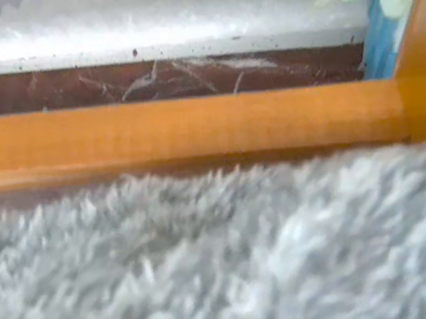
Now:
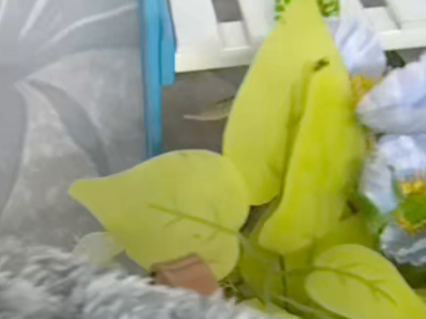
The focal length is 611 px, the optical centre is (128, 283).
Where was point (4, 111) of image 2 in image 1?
out of view
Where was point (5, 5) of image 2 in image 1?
out of view
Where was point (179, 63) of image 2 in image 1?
out of view
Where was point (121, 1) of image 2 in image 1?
out of view
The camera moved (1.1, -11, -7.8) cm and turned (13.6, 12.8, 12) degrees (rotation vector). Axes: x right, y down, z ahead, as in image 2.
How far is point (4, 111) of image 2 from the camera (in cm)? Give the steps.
Match in image 1: out of view, so can't triangulate
Estimated depth ≈ 38.0 cm
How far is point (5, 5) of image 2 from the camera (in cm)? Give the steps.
Match in image 1: out of view, so can't triangulate
Estimated depth ≈ 33.8 cm
